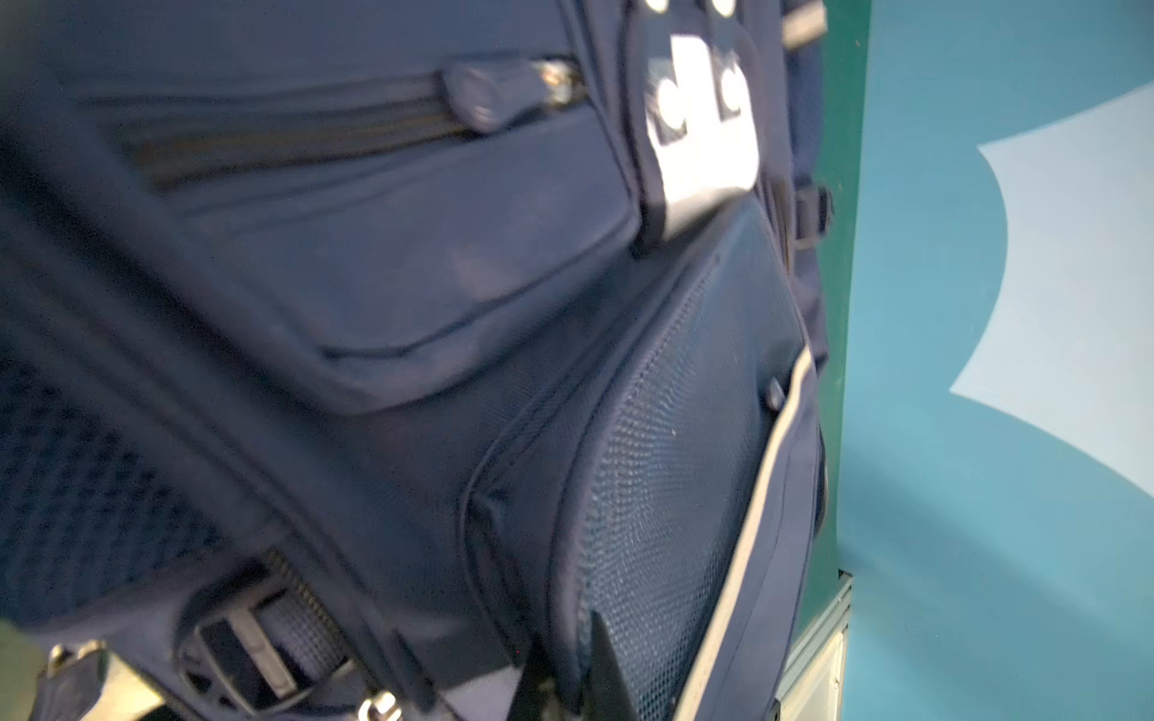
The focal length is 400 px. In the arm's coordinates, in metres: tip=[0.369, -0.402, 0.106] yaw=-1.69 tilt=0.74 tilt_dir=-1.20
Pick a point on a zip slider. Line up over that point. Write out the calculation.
Zip slider: pixel (494, 91)
Spot straight below the gripper: (560, 592)
Offset right in the image: about -0.011 m
Offset up in the image: about 0.105 m
Image right, in the arm's axes = (cos(yaw), sin(yaw)) = (cos(-1.69), sin(-1.69)) = (-0.119, -0.993)
Image up, in the arm's axes = (-sin(yaw), cos(yaw)) = (0.993, -0.119)
Move = offset right * image right + offset up * image up = -0.011 * (-0.119, -0.993) + 0.105 * (0.993, -0.119) = (0.106, -0.002) m
Goal = tip + move = (0.369, -0.402) + (0.106, -0.002) = (0.475, -0.404) m
Length of the move = sqrt(0.106^2 + (-0.002)^2) = 0.106 m
Lined up before the move (within 0.02 m)? 0.106 >= 0.02, so no
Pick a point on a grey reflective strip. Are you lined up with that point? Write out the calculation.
Grey reflective strip: pixel (723, 611)
Spot straight below the gripper: (560, 592)
Offset right in the image: about 0.064 m
Offset up in the image: about -0.032 m
Image right, in the arm's axes = (cos(yaw), sin(yaw)) = (cos(-1.69), sin(-1.69)) = (-0.119, -0.993)
Image up, in the arm's axes = (-sin(yaw), cos(yaw)) = (0.993, -0.119)
Move = offset right * image right + offset up * image up = 0.064 * (-0.119, -0.993) + (-0.032) * (0.993, -0.119) = (-0.039, -0.060) m
Goal = tip + move = (0.369, -0.402) + (-0.039, -0.060) = (0.330, -0.462) m
Length of the move = sqrt((-0.039)^2 + (-0.060)^2) = 0.072 m
Lined up (within 0.02 m)? 0.072 >= 0.02, so no
